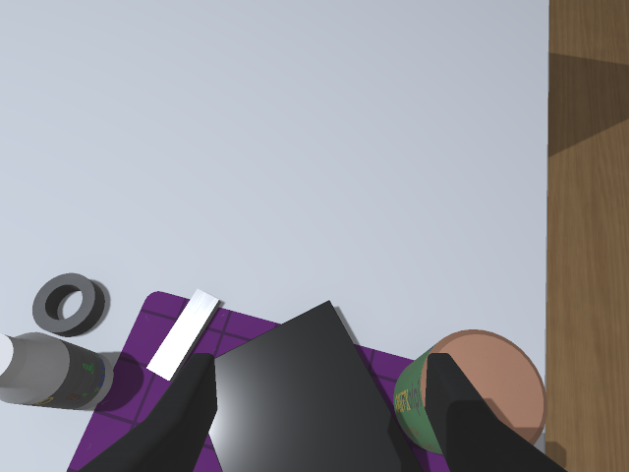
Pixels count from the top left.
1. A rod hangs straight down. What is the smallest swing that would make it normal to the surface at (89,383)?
90 deg
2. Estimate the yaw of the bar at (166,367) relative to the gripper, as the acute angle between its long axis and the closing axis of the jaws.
64 deg
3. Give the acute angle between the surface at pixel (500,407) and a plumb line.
90 deg
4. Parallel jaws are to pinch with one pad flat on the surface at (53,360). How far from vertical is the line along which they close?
66 deg
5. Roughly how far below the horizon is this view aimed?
65 deg
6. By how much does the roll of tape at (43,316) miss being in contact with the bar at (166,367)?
7 centimeters
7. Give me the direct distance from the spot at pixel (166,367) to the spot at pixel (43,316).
12 centimeters
